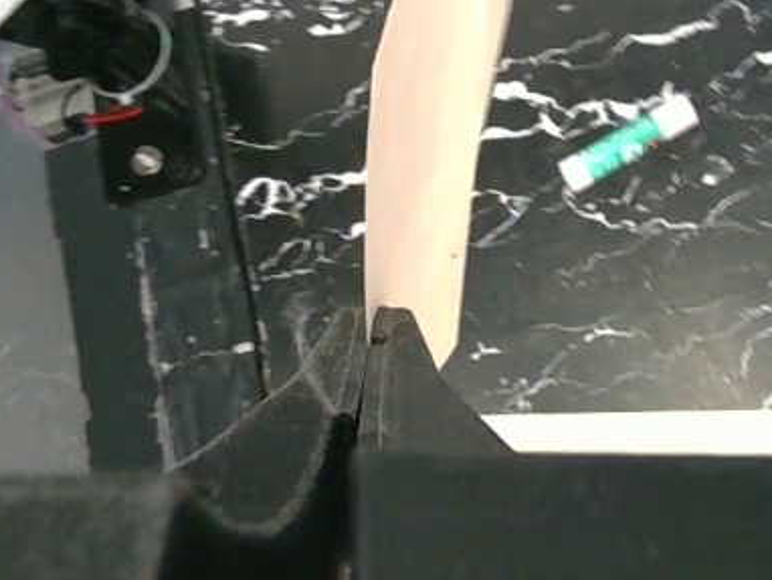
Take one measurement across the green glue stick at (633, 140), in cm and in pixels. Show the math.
True size ≈ 8.5 cm
Edges: (563, 181), (692, 106)
Apparent size = √((692 − 563)² + (181 − 106)²) = 149 px
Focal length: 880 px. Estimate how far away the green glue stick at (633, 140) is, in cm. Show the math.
Distance = focal length × true size / apparent size = 880 × 8.5 / 149 = 50.2 cm
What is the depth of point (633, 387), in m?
0.490
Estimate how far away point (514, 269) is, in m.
0.519
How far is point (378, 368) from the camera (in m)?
0.109
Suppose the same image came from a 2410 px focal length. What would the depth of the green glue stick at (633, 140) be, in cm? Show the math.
Distance = focal length × true size / apparent size = 2410 × 8.5 / 149 = 137.5 cm
